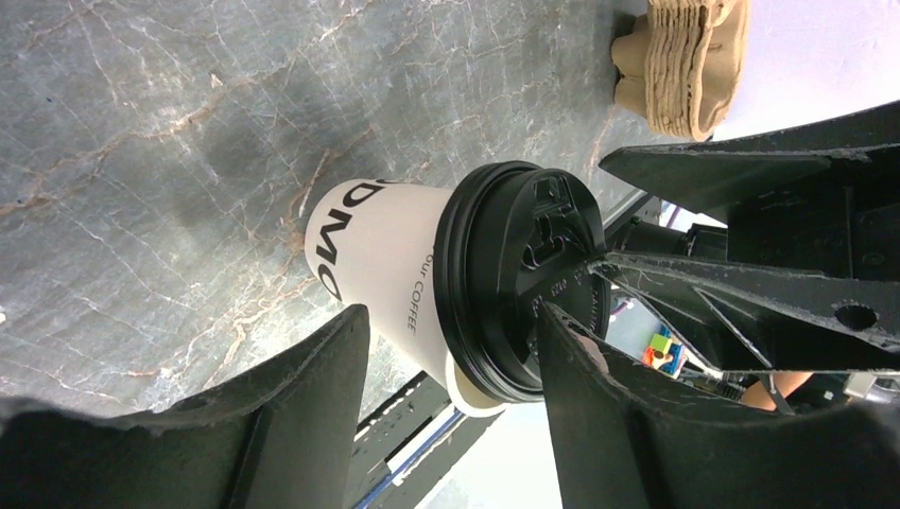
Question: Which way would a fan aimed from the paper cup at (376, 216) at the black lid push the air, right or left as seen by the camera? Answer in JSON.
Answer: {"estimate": "right"}

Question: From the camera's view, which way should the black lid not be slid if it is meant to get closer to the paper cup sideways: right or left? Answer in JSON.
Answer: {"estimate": "right"}

